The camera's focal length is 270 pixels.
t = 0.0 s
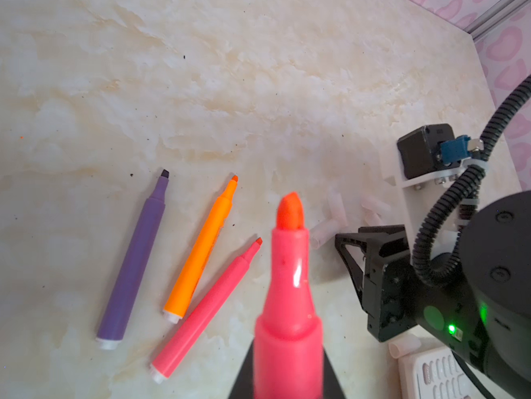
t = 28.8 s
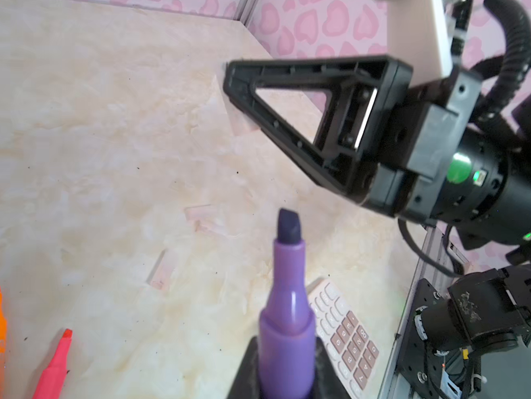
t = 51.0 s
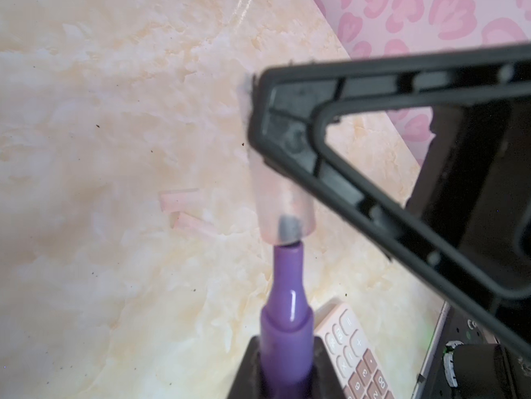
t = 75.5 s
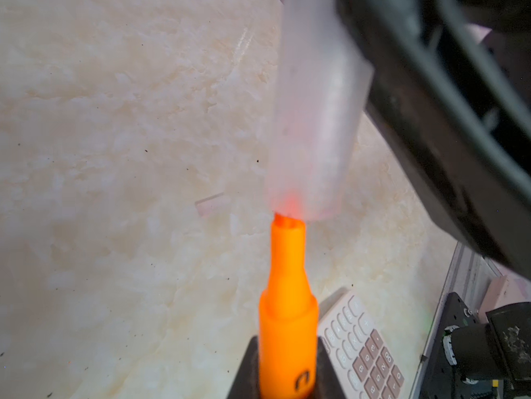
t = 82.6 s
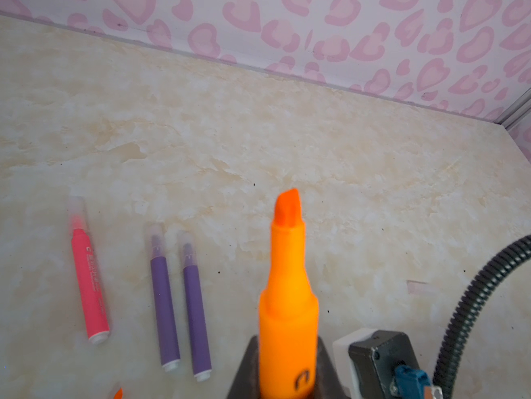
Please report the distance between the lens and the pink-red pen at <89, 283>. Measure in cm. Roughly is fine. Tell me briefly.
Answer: It's about 26 centimetres away.
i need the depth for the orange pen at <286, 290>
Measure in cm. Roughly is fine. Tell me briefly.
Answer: I'd estimate 6 centimetres.
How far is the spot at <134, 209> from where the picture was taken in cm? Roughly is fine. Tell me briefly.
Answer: Around 32 centimetres.
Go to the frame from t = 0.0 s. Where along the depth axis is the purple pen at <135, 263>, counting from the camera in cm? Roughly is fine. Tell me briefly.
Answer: Its depth is about 20 centimetres.
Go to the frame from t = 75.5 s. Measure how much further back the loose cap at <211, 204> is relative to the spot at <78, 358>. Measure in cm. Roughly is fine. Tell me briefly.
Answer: Close to 11 centimetres.
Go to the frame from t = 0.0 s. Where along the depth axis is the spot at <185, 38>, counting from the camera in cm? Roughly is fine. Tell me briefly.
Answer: 28 centimetres or so.
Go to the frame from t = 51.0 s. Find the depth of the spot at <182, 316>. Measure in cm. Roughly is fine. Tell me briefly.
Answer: Close to 22 centimetres.
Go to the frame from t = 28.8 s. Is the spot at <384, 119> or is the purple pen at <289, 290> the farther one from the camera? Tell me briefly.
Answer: Farther: the spot at <384, 119>
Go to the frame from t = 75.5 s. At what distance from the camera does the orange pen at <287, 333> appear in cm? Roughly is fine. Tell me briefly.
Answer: The depth is 6 centimetres.
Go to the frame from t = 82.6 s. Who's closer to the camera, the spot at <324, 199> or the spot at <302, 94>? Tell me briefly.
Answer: The spot at <324, 199> is closer to the camera.
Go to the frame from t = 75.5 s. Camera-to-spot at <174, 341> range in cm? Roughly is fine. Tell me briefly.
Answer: 23 centimetres from the camera.
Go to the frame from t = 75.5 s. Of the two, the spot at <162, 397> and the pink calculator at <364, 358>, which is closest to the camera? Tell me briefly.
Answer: Pretty sure it's the spot at <162, 397>.
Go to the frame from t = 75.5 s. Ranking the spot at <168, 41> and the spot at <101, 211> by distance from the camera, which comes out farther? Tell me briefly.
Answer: The spot at <168, 41> is deeper.
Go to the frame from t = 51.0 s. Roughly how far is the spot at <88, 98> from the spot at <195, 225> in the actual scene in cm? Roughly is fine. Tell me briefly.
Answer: About 14 centimetres.
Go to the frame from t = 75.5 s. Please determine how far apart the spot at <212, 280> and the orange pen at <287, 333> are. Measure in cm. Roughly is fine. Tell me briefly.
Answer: About 22 centimetres apart.
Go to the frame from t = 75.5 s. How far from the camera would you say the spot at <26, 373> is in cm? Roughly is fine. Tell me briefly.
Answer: The spot at <26, 373> sits about 19 centimetres away.
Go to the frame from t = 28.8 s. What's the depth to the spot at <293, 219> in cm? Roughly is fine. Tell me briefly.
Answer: That's 7 centimetres.
